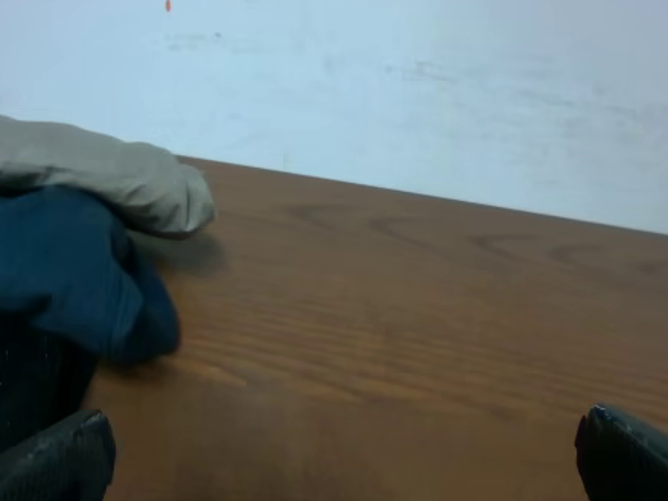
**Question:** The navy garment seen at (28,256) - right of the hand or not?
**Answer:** no

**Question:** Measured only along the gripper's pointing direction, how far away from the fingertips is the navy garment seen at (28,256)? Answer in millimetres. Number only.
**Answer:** 128

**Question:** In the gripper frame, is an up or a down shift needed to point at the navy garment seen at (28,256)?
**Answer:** down

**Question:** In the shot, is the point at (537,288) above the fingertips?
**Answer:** yes

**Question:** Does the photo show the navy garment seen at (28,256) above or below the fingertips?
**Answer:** above

